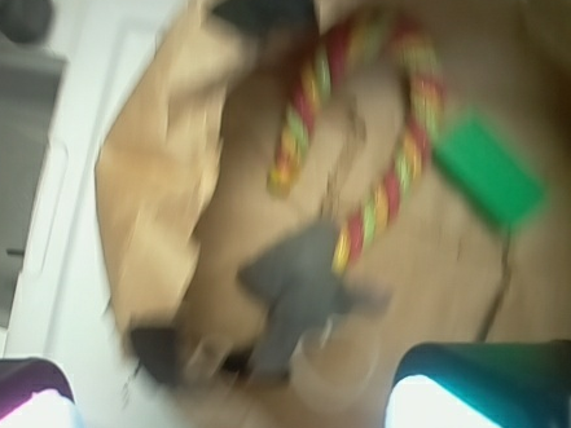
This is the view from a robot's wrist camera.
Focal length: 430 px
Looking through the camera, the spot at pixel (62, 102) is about 25 centimetres away.
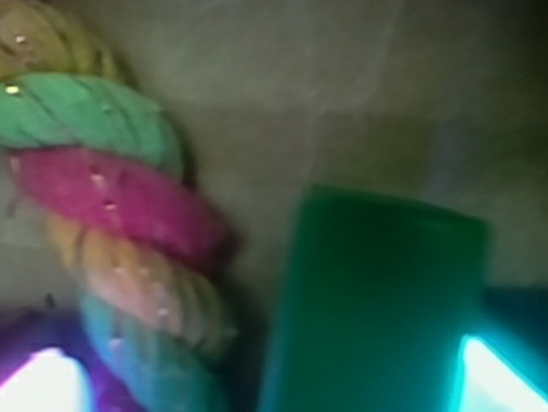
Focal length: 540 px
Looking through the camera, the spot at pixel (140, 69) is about 7 centimetres away.
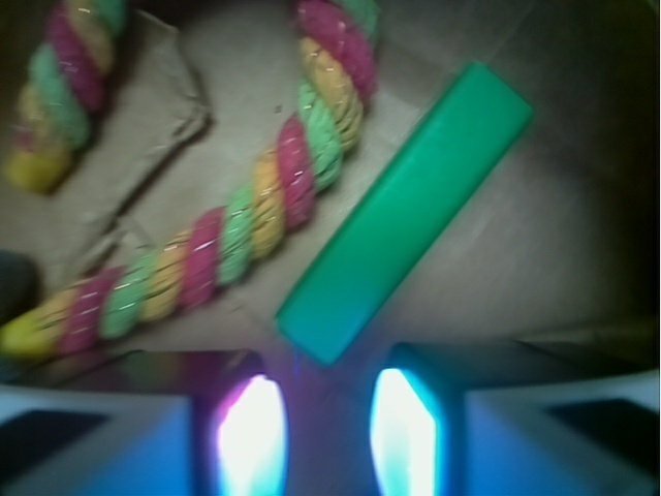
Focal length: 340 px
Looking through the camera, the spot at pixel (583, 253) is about 9 centimetres away.
